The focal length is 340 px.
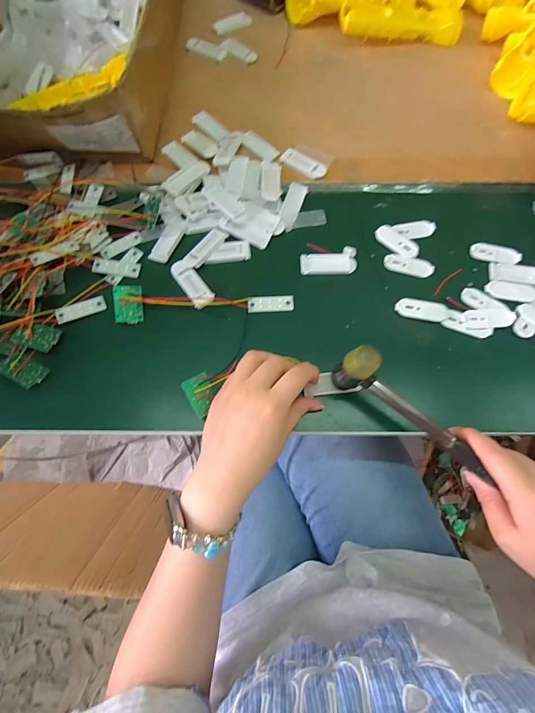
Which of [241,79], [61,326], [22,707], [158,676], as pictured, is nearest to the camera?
[158,676]

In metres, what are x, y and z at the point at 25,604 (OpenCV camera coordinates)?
(-0.546, 0.559, 0.763)

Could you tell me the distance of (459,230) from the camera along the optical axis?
0.376m

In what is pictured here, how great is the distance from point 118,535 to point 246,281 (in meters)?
0.496

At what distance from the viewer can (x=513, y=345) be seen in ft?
1.103

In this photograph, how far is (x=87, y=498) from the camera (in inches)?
25.98

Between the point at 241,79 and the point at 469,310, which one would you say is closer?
the point at 469,310

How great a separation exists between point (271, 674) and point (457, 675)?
12.4cm

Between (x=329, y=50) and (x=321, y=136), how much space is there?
0.523 ft

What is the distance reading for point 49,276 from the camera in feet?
1.132

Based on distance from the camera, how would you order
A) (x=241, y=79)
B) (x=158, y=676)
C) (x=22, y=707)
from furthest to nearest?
1. (x=22, y=707)
2. (x=241, y=79)
3. (x=158, y=676)

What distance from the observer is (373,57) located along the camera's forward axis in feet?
1.513

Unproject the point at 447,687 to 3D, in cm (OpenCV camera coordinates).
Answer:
(11.1, 20.5, 20.9)

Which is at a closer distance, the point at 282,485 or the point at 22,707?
the point at 282,485

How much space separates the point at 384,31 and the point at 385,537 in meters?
0.649

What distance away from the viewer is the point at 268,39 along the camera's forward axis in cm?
46.8

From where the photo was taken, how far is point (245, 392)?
276 mm

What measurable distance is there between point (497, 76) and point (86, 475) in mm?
1231

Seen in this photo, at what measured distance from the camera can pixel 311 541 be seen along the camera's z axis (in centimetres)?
44.8

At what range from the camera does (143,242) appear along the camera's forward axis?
37.0 cm

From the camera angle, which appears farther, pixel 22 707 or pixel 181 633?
pixel 22 707

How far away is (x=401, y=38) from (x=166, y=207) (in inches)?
16.05

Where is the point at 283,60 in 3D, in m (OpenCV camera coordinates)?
(0.021, -0.400, 0.458)
